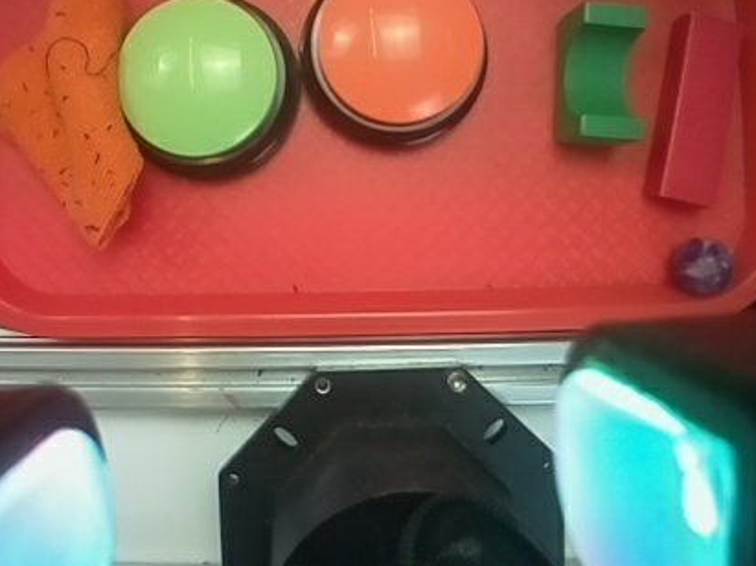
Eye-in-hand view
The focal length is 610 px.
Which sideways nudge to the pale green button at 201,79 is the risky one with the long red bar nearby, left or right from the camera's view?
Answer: right
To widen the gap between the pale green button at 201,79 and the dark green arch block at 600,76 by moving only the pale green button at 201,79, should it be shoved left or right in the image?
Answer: left
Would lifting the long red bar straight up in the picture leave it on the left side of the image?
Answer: no
